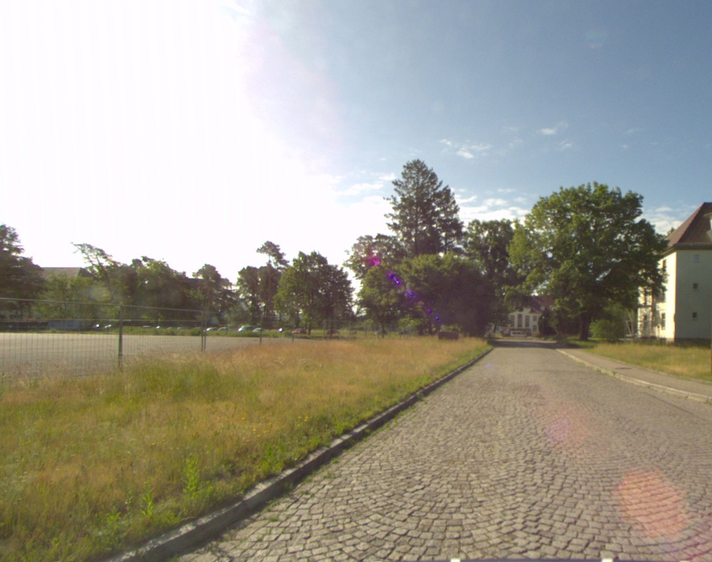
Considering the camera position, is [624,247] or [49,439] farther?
[624,247]

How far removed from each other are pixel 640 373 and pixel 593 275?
2635cm

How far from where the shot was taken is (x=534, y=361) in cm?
2407

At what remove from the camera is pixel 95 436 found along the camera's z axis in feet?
21.7

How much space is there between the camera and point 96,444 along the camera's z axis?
5.65m

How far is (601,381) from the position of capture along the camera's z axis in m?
13.9

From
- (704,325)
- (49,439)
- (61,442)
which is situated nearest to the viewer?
(61,442)

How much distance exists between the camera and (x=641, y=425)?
6.98m

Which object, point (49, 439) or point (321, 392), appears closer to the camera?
point (49, 439)

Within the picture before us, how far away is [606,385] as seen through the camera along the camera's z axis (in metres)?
12.9

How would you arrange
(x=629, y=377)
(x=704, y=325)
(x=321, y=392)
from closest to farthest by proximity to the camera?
1. (x=321, y=392)
2. (x=629, y=377)
3. (x=704, y=325)

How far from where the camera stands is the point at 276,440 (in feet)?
19.8

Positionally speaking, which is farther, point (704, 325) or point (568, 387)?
point (704, 325)

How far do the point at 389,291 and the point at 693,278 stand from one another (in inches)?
1443

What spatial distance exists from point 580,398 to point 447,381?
508cm

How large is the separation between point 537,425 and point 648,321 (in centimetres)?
6143

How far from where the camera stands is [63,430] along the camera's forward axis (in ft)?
21.9

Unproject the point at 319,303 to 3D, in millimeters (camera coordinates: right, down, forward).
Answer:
(-3917, 3092, 60762)

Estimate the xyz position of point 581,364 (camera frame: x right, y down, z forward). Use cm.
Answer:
(1257, 454, 2262)

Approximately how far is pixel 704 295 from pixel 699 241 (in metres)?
6.62

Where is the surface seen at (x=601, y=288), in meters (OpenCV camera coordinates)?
(27.57, 0.51, 45.95)

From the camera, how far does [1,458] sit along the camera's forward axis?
5534mm

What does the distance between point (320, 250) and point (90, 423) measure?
56764mm
